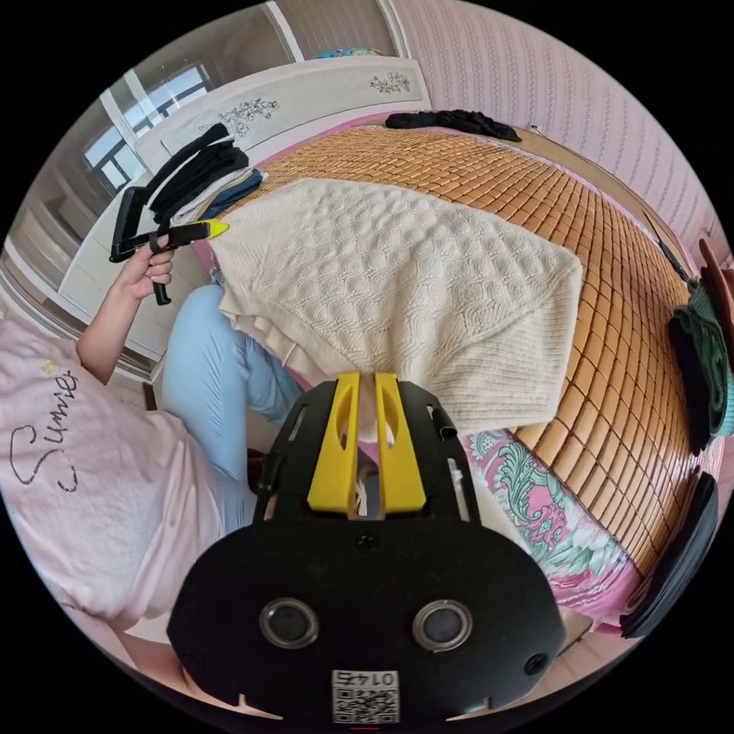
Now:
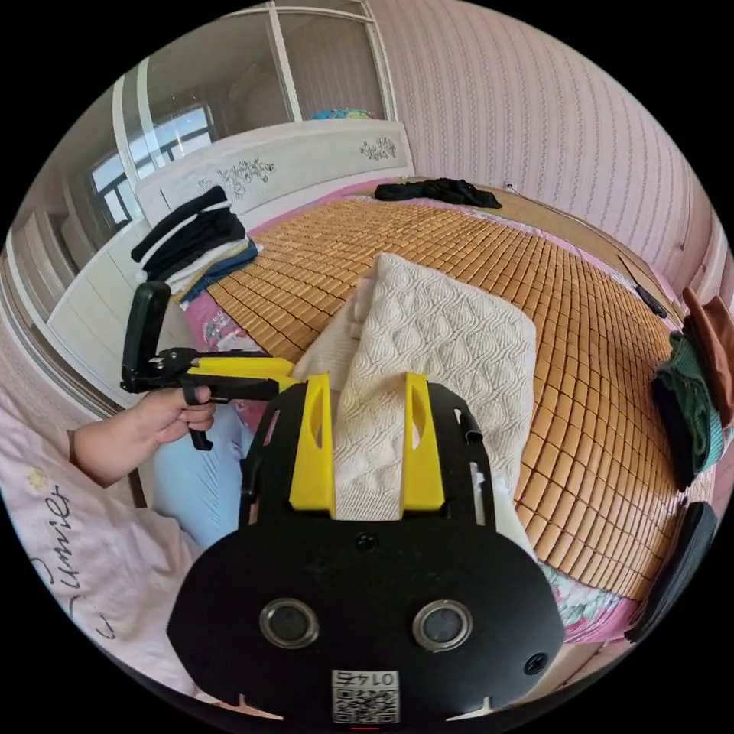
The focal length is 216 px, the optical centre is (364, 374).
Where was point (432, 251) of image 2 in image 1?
[438, 165]
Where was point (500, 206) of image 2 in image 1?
[519, 140]
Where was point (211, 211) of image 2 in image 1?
[214, 145]
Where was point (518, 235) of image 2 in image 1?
[535, 163]
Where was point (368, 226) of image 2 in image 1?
[375, 147]
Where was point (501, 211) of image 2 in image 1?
[520, 144]
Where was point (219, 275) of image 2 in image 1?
[226, 204]
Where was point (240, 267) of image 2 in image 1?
[245, 194]
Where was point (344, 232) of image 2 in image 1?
[350, 153]
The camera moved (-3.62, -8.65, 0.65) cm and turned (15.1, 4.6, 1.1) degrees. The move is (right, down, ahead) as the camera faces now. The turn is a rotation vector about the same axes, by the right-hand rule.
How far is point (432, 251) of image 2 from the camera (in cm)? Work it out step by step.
In image 1: (438, 165)
Lens distortion: too large to triangulate
Depth ≈ 48.9 cm
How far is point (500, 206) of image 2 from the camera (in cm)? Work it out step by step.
In image 1: (519, 140)
Lens distortion: too large to triangulate
Depth ≈ 74.6 cm
